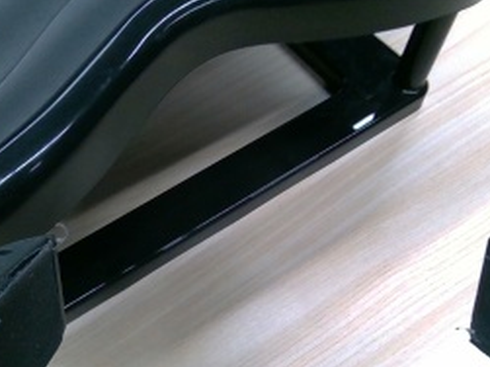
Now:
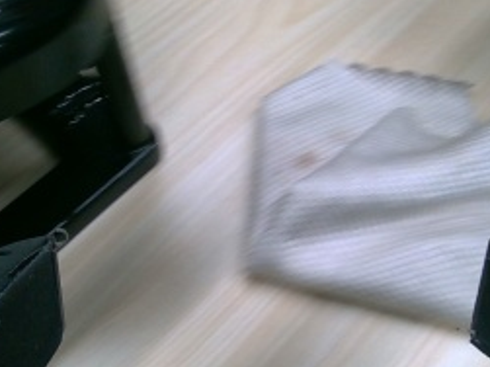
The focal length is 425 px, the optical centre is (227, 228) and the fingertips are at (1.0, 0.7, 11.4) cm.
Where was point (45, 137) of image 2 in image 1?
[320, 71]
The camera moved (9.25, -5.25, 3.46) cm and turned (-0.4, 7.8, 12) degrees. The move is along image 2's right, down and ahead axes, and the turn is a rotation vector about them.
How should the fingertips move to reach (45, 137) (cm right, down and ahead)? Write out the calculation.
Match in image 1: (320, 71)
Lens distortion: small
Without the rotation = (320, 71) rotated by (0.4, -7.8, -12) degrees = (227, 60)
Parallax in x = 227 - 45 = 182 px
Pixels from centre = 227 - 227 = 0 px
Depth = (focal length · move right - pixels from centre · move ahead) / parallax = (425 · 9.25 - 0 · 3.46) / 182 = (3931.25 - 0) / 182 = 3931.25 / 182 = 21.6 cm
Right of the camera = (x - centre x) · depth / focal length = (45 - 227) · 21.6 / 425 = -9.2 cm
Down from the camera = (y - centre y) · depth / focal length = (137 - 228) · 21.6 / 425 = -4.6 cm
Offset = (right, down, depth) - fingertips = (-9.2, -4.6, 21.6) - (1.0, 0.7, 11.4) = (-10.2, -5.3, 10.2) cm
Between the fingers? no
